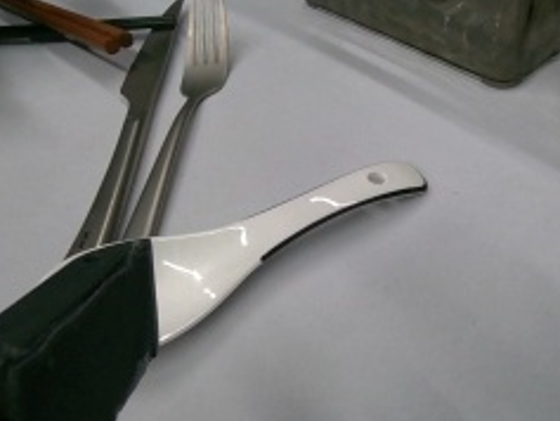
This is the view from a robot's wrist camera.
[request] How far is the spot at (239, 261) from me, looking through this camera? A rough figure will do. Tell me briefly.
[reply] 7 inches or so.
[request] Of the spot at (112, 268) and the white spoon @ (277, 225), which one is farther from the camera? Tell me briefly.
[reply] The white spoon @ (277, 225) is the farther one.
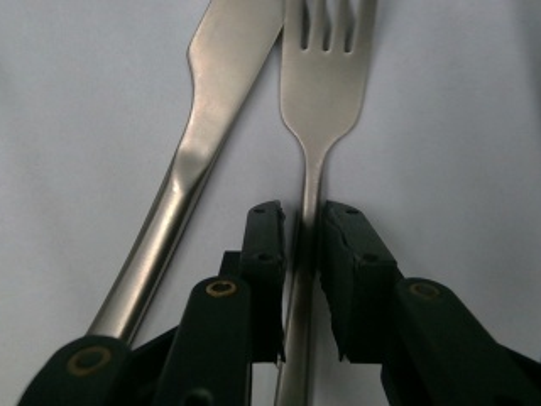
[request] How far is the spot at (524, 330) from me, looking through this camera? A rough figure will do. Tell me briefly.
[reply] 4 inches or so.
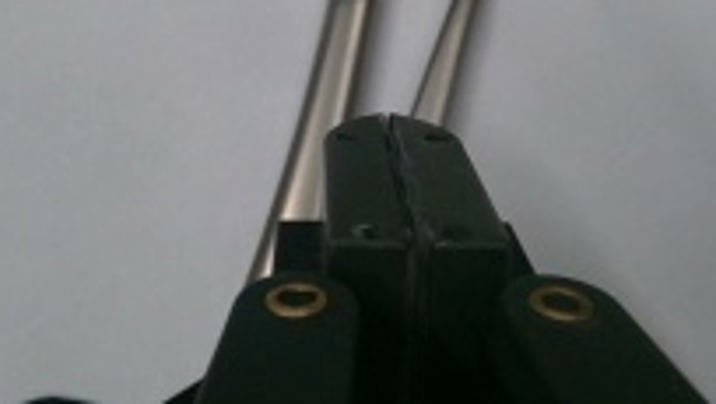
[request] How far is the spot at (135, 237) from me, looking through this camera? A rough figure will do. Tell me briefly.
[reply] 6 inches or so.
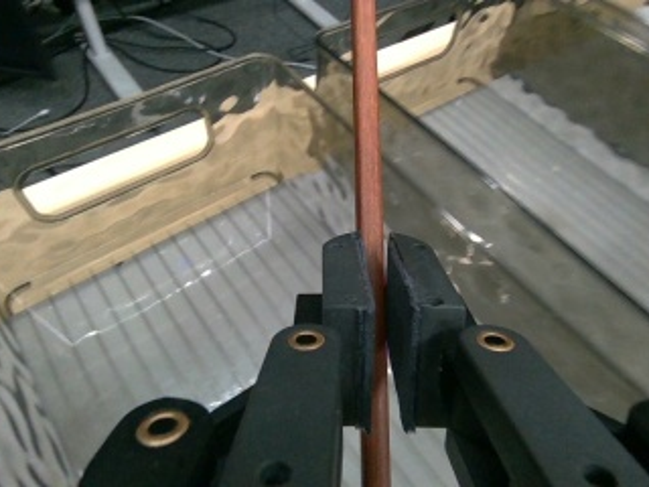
[request] How far is the reddish-brown chopstick @ (370, 153) from me, looking through this camera? A rough figure will do. Tell me briefly.
[reply] 4 inches or so.
